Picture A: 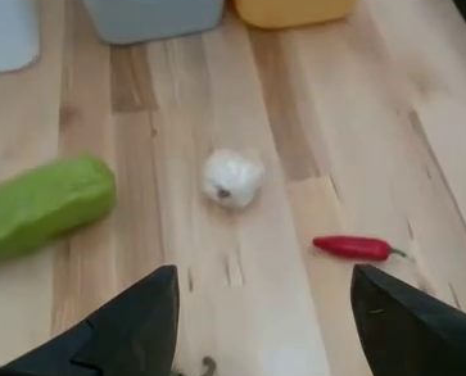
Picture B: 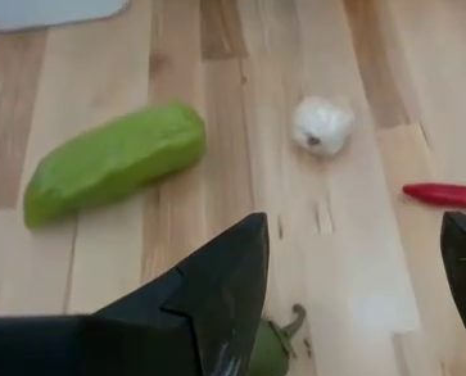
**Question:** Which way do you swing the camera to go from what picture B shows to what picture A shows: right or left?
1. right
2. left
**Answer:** 1. right

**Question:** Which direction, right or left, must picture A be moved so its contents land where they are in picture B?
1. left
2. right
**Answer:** 2. right

